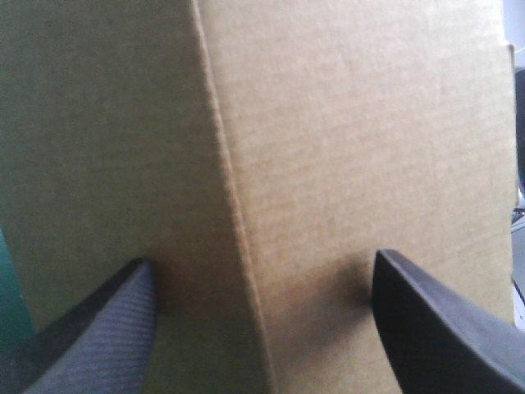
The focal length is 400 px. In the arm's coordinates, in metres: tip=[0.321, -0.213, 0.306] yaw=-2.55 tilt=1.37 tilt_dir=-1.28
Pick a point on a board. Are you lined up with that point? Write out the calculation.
Board: pixel (328, 148)
Where the gripper would land if it went straight down: (264, 283)
Error right in the picture: about -0.018 m (measured parallel to the ground, though from here the point appears right of the landing spot)
Error up in the picture: about 0.022 m
Picture right, in the arm's axes = (cos(yaw), sin(yaw)) = (cos(-2.55), sin(-2.55)) = (-0.830, -0.558)
Picture up, in the arm's axes = (-sin(yaw), cos(yaw)) = (0.558, -0.830)
Move = error right * picture right + error up * picture up = -0.018 * (-0.830, -0.558) + 0.022 * (0.558, -0.830) = (0.027, -0.008) m
Goal = tip + move = (0.321, -0.213) + (0.027, -0.008) = (0.348, -0.221) m
Distance to move = sqrt(0.027^2 + (-0.008)^2) = 0.028 m
Lined up (within 0.02 m)? 0.028 >= 0.02, so no
